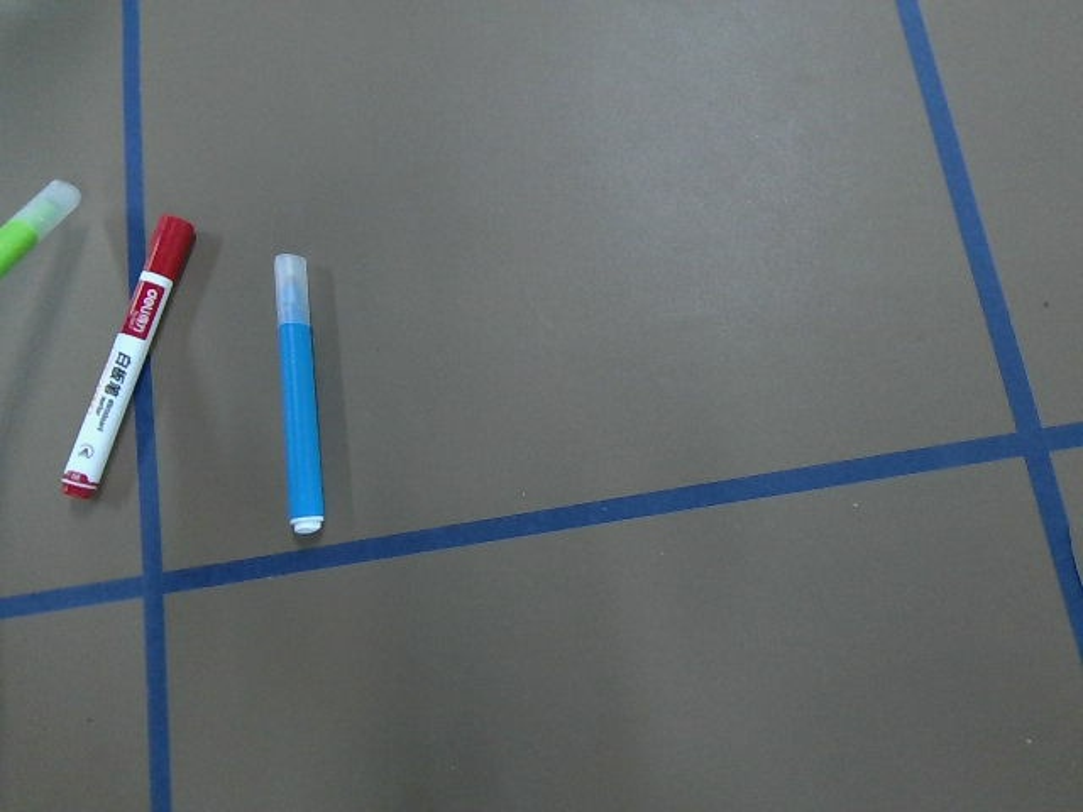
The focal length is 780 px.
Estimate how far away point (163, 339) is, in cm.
39.1
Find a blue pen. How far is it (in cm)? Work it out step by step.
Position in the image: (300, 398)
Endpoints: (292, 253), (307, 535)
Span in pixels = sqrt((307 - 292)**2 + (535 - 253)**2) = 282 px
Physical span ~ 13.6 cm
Distance from the camera = focal length * physical span / span in pixels = 780 * 13.6 / 282 = 37.6 cm
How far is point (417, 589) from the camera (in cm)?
34.7
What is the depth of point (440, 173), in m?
0.388
